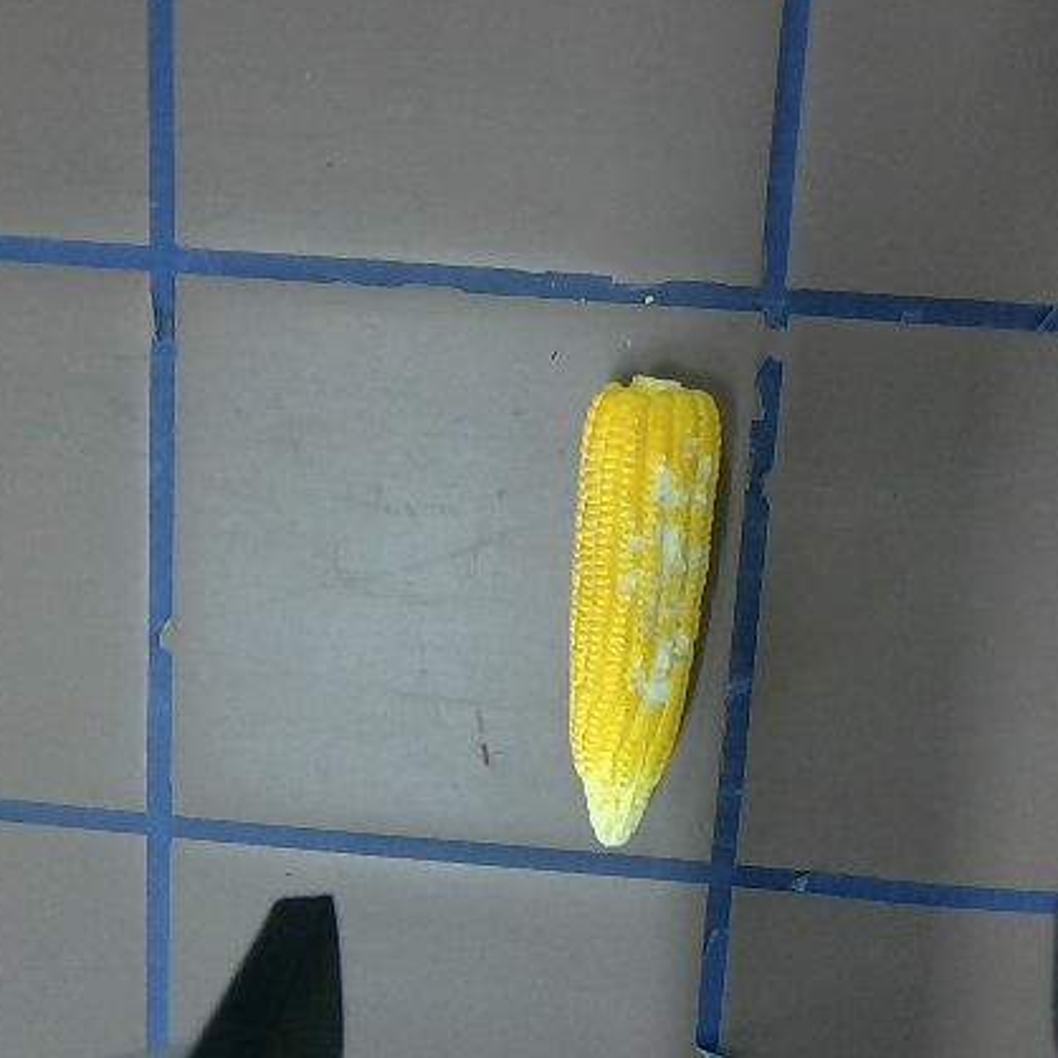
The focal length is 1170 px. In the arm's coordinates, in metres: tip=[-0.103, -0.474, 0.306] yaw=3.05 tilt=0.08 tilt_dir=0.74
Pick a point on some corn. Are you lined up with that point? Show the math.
Corn: at (649, 466)
Where the gripper would land: (671, 533)
Error right in the picture: about -0.008 m
Error up in the picture: about 0.024 m
Picture right, in the arm's axes = (cos(yaw), sin(yaw)) = (cos(3.05), sin(3.05)) = (-0.996, 0.091)
Picture up, in the arm's axes = (-sin(yaw), cos(yaw)) = (-0.091, -0.996)
Move = error right * picture right + error up * picture up = -0.008 * (-0.996, 0.091) + 0.024 * (-0.091, -0.996) = (0.006, -0.025) m
Goal = tip + move = (-0.103, -0.474) + (0.006, -0.025) = (-0.097, -0.499) m
Length of the move = sqrt(0.006^2 + (-0.025)^2) = 0.026 m
Lined up (within 0.02 m)? 0.026 >= 0.02, so no
